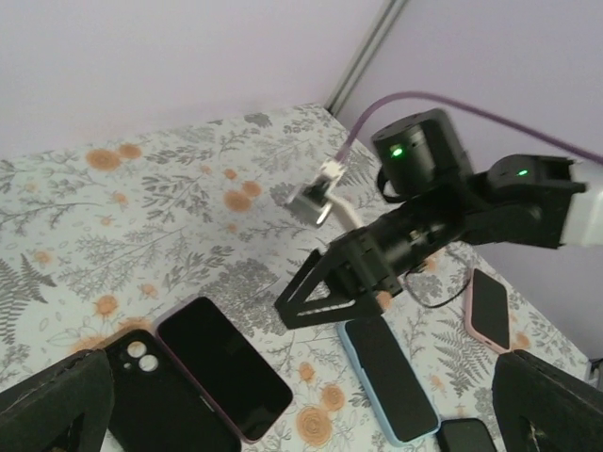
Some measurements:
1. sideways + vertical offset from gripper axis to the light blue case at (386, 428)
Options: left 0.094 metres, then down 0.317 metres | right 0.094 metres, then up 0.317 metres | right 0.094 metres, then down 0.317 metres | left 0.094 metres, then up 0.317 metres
right 0.094 metres, then down 0.317 metres
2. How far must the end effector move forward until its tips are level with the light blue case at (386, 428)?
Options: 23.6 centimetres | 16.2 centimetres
23.6 centimetres
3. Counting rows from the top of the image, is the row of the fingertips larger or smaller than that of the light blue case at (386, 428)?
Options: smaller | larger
smaller
